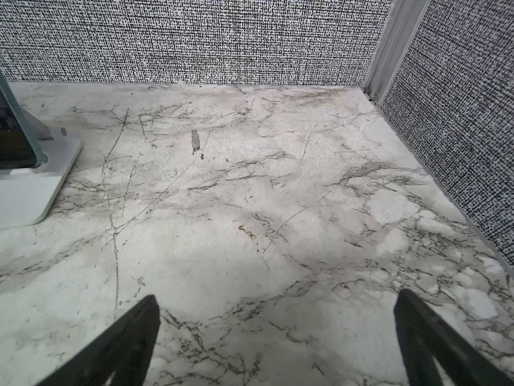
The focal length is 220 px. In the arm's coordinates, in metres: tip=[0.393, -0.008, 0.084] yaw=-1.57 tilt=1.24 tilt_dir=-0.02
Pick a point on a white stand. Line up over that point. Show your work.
White stand: at (12, 200)
Going straight down, the gripper lands at: (256, 343)
Offset right in the picture: about -0.222 m
Offset up in the picture: about 0.098 m
Picture right, in the arm's axes = (cos(yaw), sin(yaw)) = (cos(-1.57), sin(-1.57)) = (0.001, -1.000)
Picture up, in the arm's axes = (-sin(yaw), cos(yaw)) = (1.000, 0.001)
Move = offset right * picture right + offset up * picture up = -0.222 * (0.001, -1.000) + 0.098 * (1.000, 0.001) = (0.098, 0.222) m
New position = tip + move = (0.393, -0.008) + (0.098, 0.222) = (0.491, 0.214) m
Length of the move = sqrt(0.098^2 + 0.222^2) = 0.243 m
Lined up to begin with (within 0.02 m)? 0.243 >= 0.02, so no
